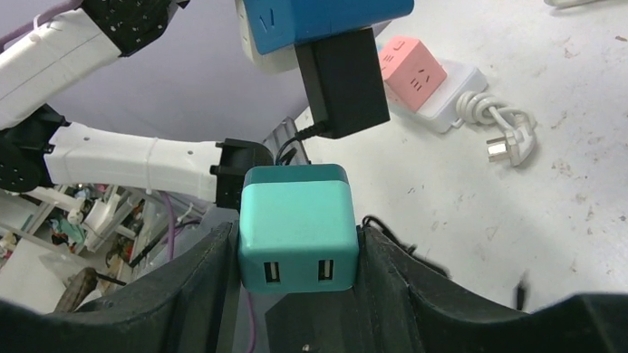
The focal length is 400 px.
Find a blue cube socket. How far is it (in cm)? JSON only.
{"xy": [299, 248], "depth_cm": 12.6}
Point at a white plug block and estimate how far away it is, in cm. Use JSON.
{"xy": [435, 116], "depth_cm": 44.0}
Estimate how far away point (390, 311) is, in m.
0.09
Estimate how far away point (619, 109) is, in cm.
32.3
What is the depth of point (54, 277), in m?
2.48
